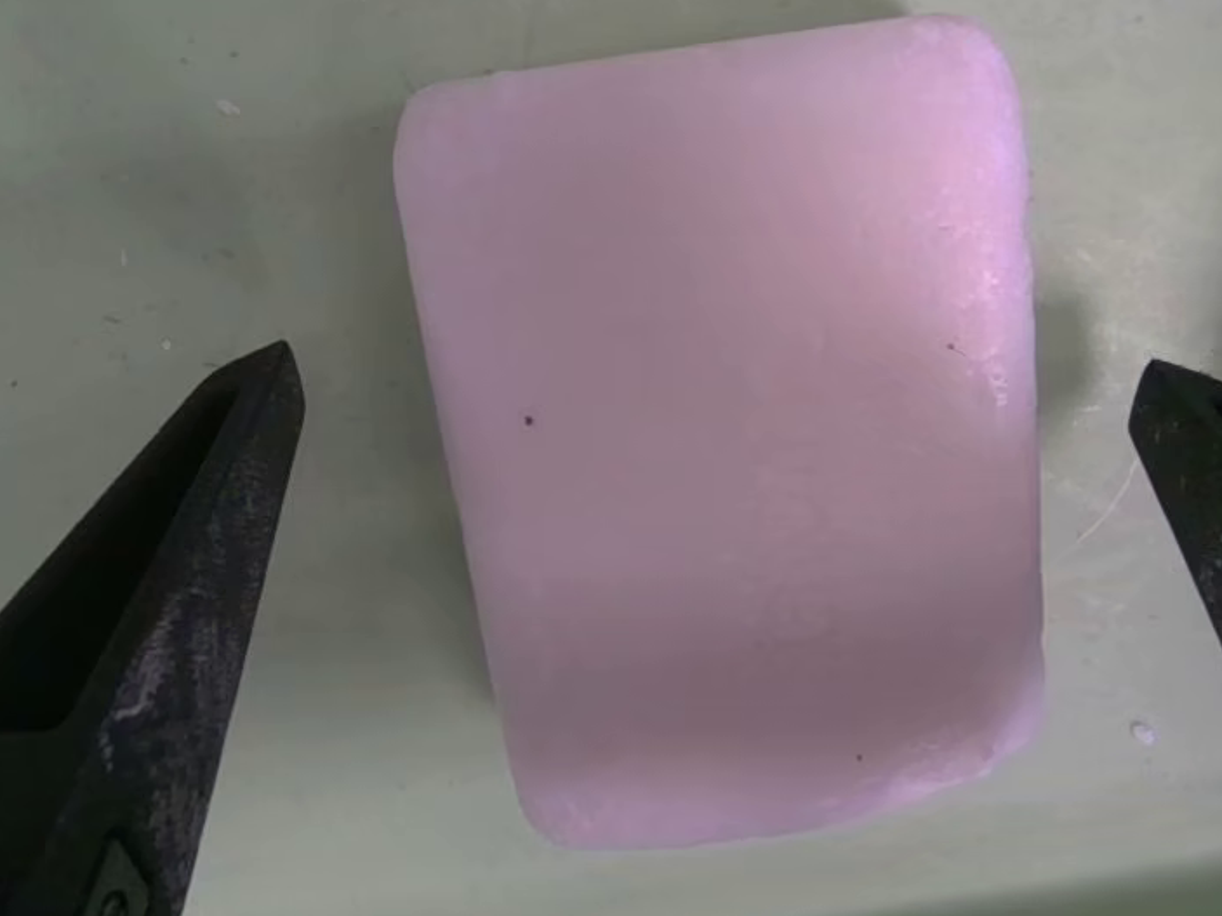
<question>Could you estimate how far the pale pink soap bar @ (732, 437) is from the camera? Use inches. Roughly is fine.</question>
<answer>roughly 4 in</answer>
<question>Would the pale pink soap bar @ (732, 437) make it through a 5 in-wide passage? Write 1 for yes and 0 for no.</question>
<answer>1</answer>
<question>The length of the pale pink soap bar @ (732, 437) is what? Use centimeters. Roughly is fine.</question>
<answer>roughly 8 cm</answer>
